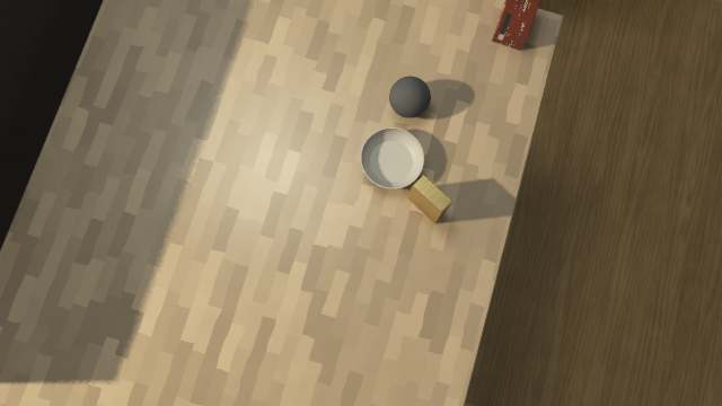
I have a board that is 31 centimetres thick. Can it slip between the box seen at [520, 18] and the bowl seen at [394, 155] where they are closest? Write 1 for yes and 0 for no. 0
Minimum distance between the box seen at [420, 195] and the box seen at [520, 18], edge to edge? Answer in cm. 24
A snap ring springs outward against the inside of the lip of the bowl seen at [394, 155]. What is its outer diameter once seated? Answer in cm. 8
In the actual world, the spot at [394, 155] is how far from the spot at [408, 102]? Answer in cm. 8
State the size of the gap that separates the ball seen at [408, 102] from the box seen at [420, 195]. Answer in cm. 9
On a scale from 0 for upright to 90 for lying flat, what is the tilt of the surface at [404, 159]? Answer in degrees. 90
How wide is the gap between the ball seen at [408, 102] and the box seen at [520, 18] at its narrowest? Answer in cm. 13
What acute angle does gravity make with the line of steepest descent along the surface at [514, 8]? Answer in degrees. 90
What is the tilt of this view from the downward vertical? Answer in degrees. 13
